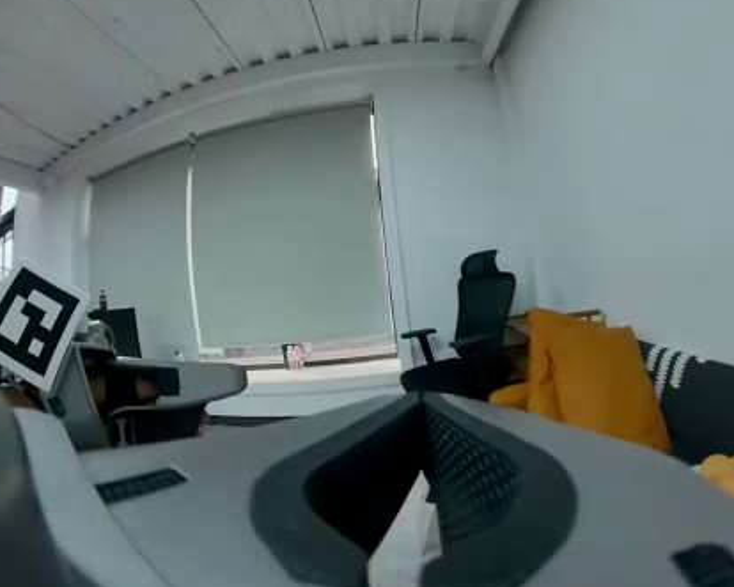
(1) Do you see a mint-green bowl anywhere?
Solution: nope
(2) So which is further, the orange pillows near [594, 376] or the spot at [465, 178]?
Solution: The spot at [465, 178] is more distant.
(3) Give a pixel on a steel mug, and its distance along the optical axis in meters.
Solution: This image doesn't seem to have a steel mug in it.
